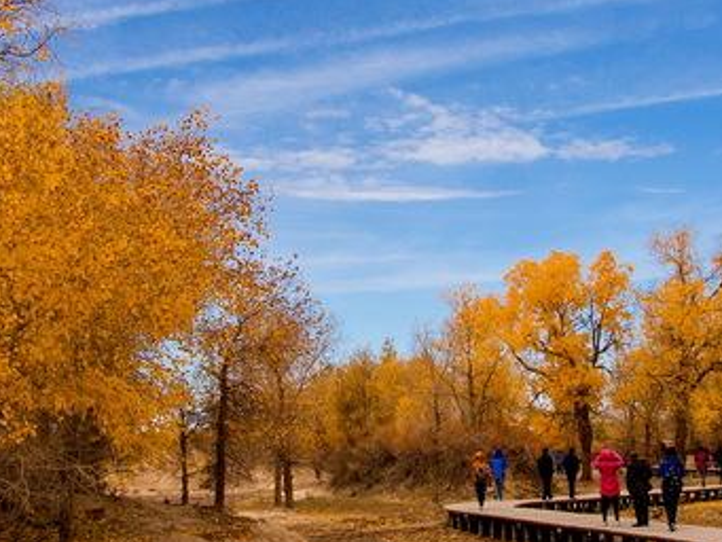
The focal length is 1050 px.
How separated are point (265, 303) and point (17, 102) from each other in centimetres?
1501

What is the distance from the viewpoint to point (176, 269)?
16.8 metres

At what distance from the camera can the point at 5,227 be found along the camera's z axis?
13420 mm

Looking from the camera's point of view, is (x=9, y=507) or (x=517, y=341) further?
(x=517, y=341)

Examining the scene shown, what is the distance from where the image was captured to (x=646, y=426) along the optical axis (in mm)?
48259

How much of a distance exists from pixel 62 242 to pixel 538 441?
3982 centimetres

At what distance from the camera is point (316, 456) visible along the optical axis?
202 feet

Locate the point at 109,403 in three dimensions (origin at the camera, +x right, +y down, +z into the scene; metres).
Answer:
(-3.69, 1.97, 15.49)

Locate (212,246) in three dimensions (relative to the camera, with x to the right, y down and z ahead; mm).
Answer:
(-3194, -494, 22902)

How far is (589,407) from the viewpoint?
4622 cm

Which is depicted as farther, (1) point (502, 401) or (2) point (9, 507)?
(1) point (502, 401)

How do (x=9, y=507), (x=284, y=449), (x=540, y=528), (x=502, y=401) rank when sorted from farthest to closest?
1. (x=502, y=401)
2. (x=284, y=449)
3. (x=540, y=528)
4. (x=9, y=507)

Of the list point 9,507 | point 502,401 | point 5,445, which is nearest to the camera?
point 5,445

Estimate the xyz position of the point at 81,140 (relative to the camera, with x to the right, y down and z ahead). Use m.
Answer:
(-4.58, -2.11, 17.56)

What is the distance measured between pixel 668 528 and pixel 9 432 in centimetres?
1558

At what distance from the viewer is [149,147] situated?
76.7 feet

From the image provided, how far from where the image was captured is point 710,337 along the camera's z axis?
46992mm

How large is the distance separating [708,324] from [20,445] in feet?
126

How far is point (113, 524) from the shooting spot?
80.7 ft

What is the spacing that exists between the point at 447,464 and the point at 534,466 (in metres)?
4.41

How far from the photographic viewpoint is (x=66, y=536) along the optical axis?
19042 millimetres

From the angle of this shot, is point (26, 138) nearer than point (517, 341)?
Yes

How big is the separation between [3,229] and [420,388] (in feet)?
164
